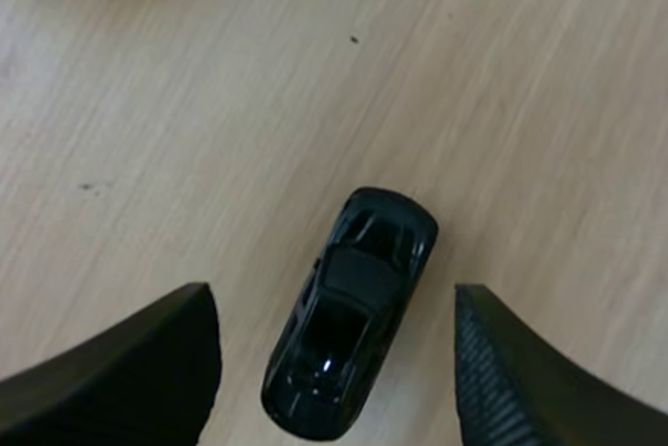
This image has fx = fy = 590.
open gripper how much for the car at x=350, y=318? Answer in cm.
About 2.6 cm.
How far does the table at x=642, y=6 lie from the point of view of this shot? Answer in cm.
About 17.1 cm.
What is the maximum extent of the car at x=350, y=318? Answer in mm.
About 66 mm.
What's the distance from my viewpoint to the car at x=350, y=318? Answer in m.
About 0.149 m.
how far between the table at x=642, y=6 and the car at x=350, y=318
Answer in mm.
About 120 mm.
